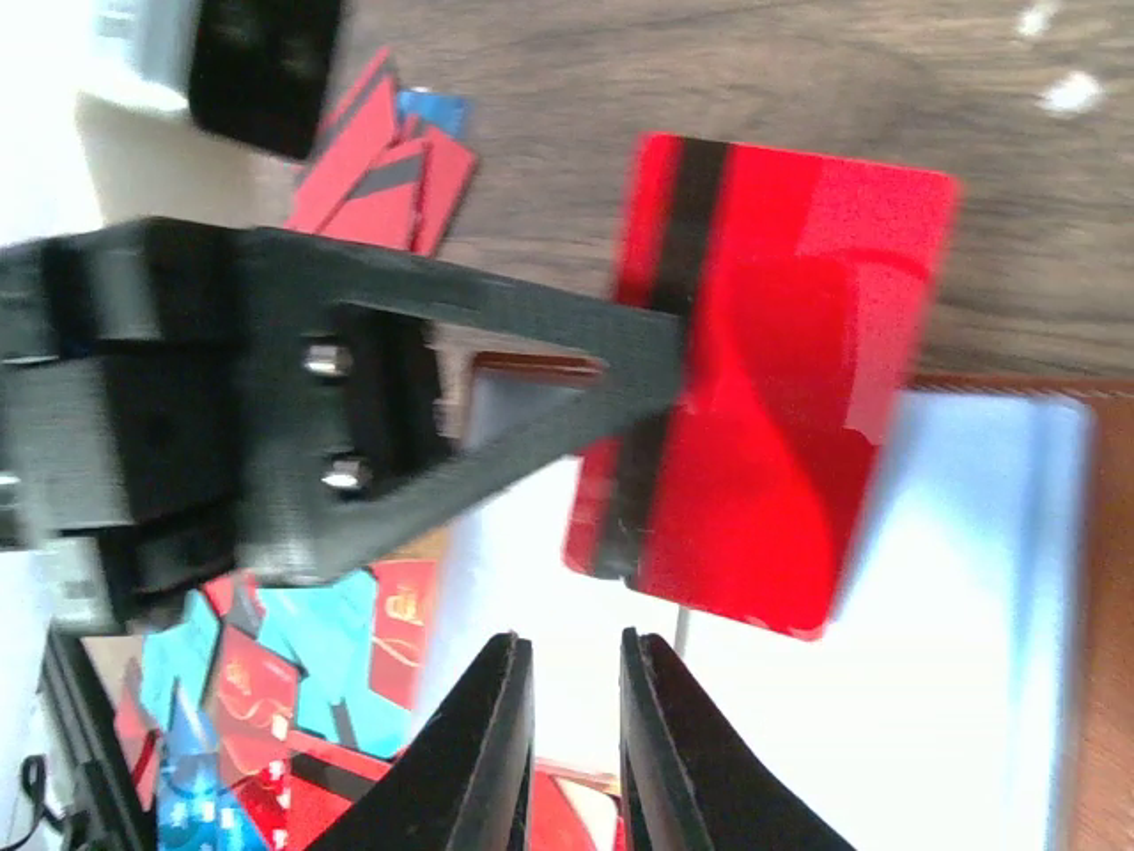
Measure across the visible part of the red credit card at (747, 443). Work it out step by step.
Physical size ≈ 8.3 cm
Edge pixels: (716, 612), (801, 154)
Size in pixels = √((801 - 716)² + (612 - 154)²) = 466 px
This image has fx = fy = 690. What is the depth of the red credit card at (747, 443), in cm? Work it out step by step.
Distance = focal length · physical size / size in pixels = 690 · 8.3 / 466 = 12.3 cm
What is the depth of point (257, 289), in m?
0.122
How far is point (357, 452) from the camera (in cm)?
12.9
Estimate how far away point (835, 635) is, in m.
0.135
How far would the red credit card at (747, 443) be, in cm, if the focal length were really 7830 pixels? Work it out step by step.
Distance = focal length · physical size / size in pixels = 7830 · 8.3 / 466 = 139.5 cm
